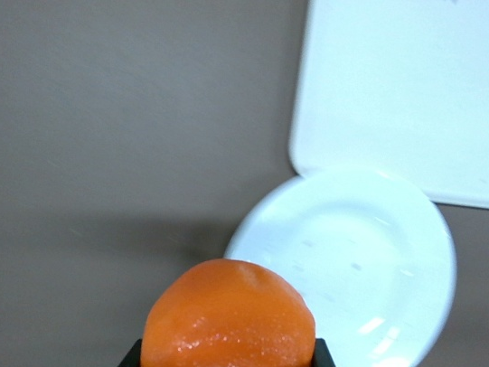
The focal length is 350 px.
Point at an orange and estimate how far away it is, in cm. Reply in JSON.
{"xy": [230, 334], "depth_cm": 12.4}
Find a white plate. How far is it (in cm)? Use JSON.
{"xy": [356, 239], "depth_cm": 33.5}
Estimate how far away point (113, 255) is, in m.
0.286
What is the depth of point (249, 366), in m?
0.123
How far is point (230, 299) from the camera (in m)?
0.131
